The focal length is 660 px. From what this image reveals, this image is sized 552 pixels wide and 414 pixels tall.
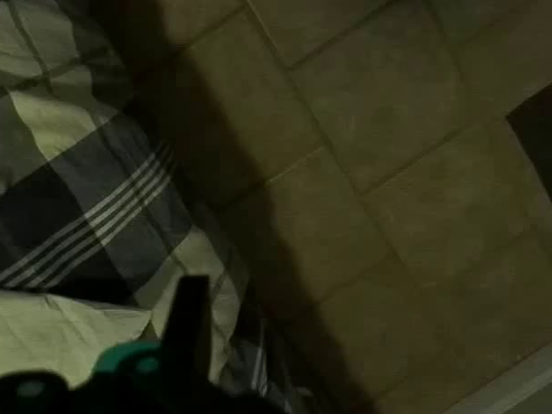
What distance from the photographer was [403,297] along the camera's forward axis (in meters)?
1.464

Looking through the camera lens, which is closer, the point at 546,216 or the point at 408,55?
the point at 408,55

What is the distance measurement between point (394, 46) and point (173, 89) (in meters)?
0.420

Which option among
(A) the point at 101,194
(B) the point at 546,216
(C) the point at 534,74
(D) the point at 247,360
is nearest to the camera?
(A) the point at 101,194

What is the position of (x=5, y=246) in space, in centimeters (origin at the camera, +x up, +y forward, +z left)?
(-3.5, 57.7, 23.7)

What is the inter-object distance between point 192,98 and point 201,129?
6.1 cm

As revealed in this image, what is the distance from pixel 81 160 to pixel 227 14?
60.1 centimetres

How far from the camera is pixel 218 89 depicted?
1212mm

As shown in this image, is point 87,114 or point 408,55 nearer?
point 87,114

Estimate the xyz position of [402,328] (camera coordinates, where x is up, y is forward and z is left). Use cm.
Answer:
(-27.4, 149.2, -28.4)

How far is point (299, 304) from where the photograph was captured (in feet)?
4.652

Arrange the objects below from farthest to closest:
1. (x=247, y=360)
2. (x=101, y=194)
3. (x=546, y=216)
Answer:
(x=546, y=216) → (x=247, y=360) → (x=101, y=194)

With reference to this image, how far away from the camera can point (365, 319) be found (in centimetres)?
146.5

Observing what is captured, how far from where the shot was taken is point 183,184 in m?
0.823

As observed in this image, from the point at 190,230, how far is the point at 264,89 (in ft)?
1.710

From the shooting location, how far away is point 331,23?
1.208m

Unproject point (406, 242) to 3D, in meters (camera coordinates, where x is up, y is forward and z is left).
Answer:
(-0.076, 1.417, -0.279)

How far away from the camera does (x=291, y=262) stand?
1.379m

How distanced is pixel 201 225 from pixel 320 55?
1.783 feet

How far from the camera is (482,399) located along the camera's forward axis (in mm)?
1613

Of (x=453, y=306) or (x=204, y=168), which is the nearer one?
(x=204, y=168)

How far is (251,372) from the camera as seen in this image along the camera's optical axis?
2.728 ft

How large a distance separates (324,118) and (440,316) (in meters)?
0.550
